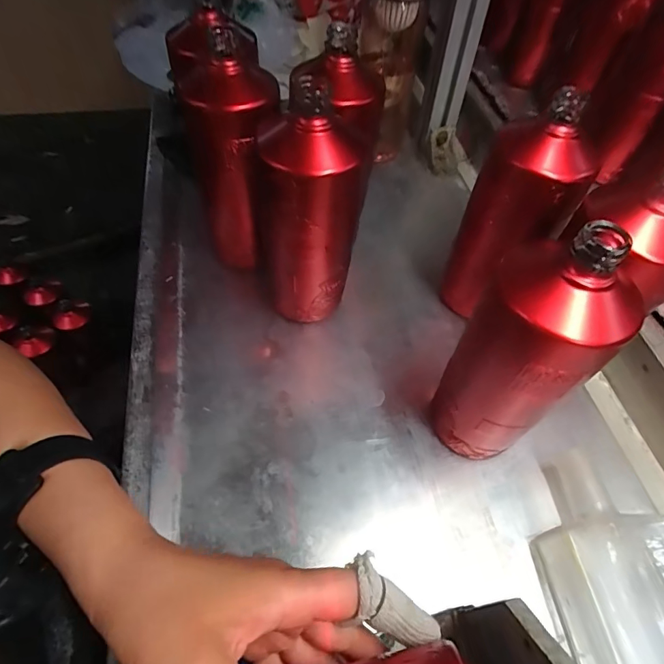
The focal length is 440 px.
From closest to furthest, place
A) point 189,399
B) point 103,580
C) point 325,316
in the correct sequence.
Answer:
point 103,580 < point 189,399 < point 325,316

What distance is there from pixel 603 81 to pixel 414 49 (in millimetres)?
271

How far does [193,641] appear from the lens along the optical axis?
17.6cm

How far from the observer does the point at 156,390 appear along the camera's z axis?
1.265ft

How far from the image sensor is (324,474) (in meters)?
0.358

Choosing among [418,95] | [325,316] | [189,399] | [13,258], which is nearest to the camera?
[189,399]

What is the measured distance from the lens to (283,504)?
0.342 m

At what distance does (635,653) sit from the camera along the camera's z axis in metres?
0.266

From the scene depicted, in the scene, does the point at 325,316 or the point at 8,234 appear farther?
the point at 8,234

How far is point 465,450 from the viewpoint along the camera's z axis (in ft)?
1.189

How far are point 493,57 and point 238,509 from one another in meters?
0.957

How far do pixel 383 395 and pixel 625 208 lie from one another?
0.236 meters

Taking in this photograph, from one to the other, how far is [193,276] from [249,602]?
0.352 meters

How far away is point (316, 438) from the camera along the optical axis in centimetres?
37.4

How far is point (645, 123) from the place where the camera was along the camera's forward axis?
1.717ft

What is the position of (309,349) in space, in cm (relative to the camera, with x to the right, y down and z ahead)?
(-2.2, 1.7, 42.5)

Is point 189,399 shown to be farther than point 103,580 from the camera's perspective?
Yes

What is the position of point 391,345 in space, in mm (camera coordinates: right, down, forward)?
(60, 13, 437)

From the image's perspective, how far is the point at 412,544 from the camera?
1.097 ft

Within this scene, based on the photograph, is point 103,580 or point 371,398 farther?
point 371,398

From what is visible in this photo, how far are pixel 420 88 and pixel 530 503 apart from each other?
22.67 inches

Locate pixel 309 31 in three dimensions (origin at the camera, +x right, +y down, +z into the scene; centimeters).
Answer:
(-4.2, -55.9, 80.9)

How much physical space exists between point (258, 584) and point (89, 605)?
0.075 m
